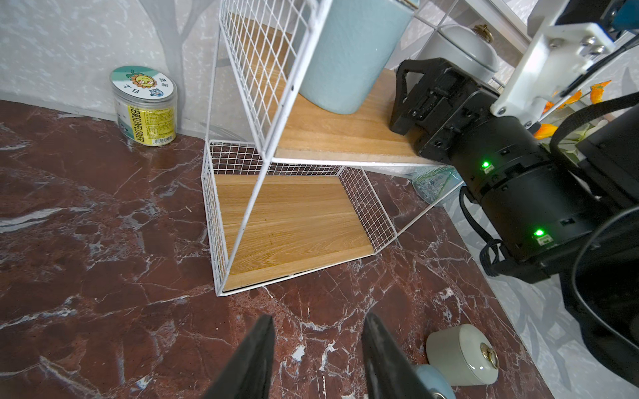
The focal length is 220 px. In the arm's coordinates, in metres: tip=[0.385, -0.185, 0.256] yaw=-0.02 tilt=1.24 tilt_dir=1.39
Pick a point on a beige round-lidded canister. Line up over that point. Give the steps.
Beige round-lidded canister: pixel (460, 352)
Spot straight below the gripper: (226, 381)
Gap right in the image ≈ 0.325 m
Gap up in the image ≈ 0.040 m
Image right, in the arm's axes = (cos(yaw), sin(yaw)) = (cos(-0.02), sin(-0.02)) = (1.000, -0.020)
Image up, in the arm's axes = (-sin(yaw), cos(yaw)) = (0.020, 1.000)
Move = gap right × image right + gap up × image up = 0.325 × (1.000, -0.020) + 0.040 × (0.020, 1.000) = (0.326, 0.034) m
New position = tip + move = (0.385, -0.185) + (0.326, 0.034) = (0.711, -0.151) m
Length of the move = √(0.326² + 0.034²) = 0.328 m
Lined up before the move (within 0.02 m)? 0.328 ≥ 0.02, so no
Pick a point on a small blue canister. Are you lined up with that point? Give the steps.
Small blue canister: pixel (364, 27)
Spot straight below the gripper: (226, 381)
Gap right in the image ≈ -0.002 m
Gap up in the image ≈ 0.148 m
Image right, in the arm's axes = (cos(yaw), sin(yaw)) = (cos(-0.02), sin(-0.02)) = (1.000, -0.020)
Image up, in the arm's axes = (-sin(yaw), cos(yaw)) = (0.020, 1.000)
Move = gap right × image right + gap up × image up = -0.002 × (1.000, -0.020) + 0.148 × (0.020, 1.000) = (0.001, 0.148) m
New position = tip + move = (0.385, -0.185) + (0.001, 0.148) = (0.386, -0.037) m
Length of the move = √(0.001² + 0.148²) = 0.148 m
Lined up (within 0.02 m)? 0.148 ≥ 0.02, so no
